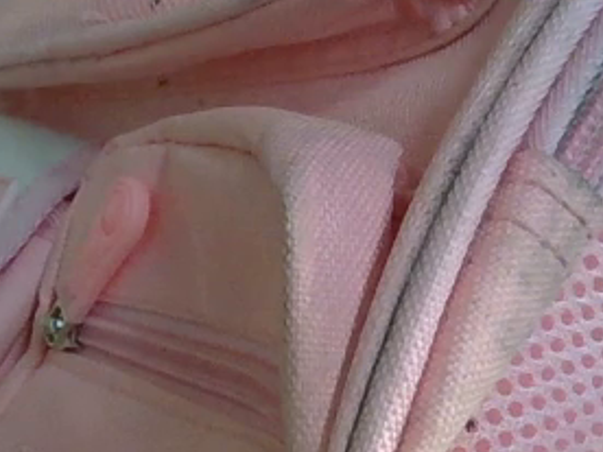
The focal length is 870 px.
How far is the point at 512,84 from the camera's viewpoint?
97 mm

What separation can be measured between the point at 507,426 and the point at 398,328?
3.1 centimetres

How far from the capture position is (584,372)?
0.115 metres

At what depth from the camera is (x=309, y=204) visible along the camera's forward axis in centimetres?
10.0

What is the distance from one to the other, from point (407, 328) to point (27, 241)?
0.148m

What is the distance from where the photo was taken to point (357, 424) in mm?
88

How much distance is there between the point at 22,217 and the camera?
21.7 centimetres

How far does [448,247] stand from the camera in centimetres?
9.2

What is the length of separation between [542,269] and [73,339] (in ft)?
0.368

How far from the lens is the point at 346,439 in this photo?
0.286 feet

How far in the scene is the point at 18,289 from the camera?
8.17 inches

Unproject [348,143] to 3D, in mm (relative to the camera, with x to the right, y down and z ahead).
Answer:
(6, -10, 107)

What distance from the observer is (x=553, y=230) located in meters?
0.095

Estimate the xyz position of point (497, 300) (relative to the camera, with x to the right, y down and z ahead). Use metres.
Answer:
(0.021, 0.008, 0.093)

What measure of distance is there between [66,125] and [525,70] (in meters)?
0.165

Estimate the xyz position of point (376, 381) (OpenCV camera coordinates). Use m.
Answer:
(0.008, 0.016, 0.089)
